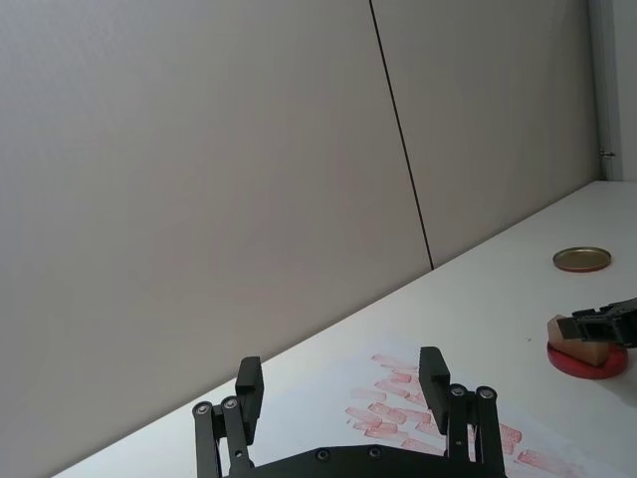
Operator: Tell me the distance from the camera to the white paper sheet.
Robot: 384 millimetres
